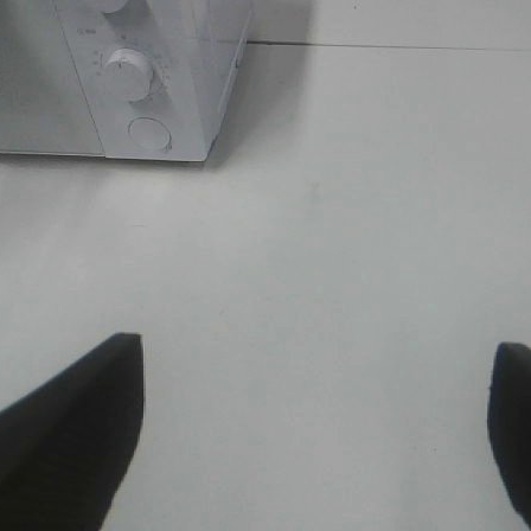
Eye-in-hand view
the round button at (x=148, y=133) width across: 3.5 cm
direct distance the round button at (x=148, y=133)–the microwave at (x=108, y=59): 7.2 cm
